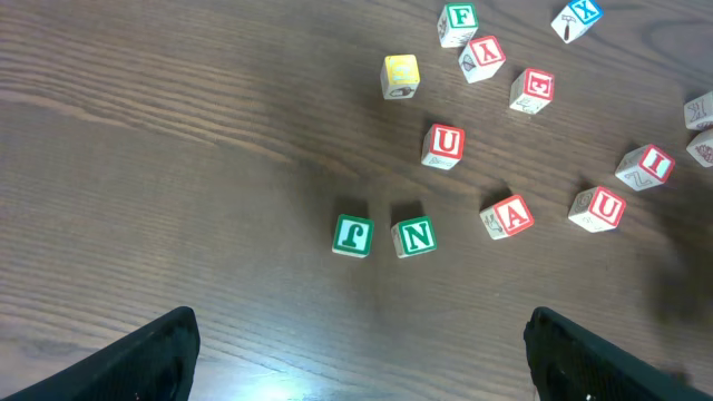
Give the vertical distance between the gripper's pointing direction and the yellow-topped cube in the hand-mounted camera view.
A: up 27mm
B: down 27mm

A

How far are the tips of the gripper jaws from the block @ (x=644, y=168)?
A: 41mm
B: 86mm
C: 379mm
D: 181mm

C

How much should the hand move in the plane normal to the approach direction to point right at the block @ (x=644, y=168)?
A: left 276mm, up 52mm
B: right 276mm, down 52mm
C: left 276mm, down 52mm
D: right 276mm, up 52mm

B

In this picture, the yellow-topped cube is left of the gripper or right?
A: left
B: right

B

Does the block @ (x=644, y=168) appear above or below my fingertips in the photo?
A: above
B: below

A

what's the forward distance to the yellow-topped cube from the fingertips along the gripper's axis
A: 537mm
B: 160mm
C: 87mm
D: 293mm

D

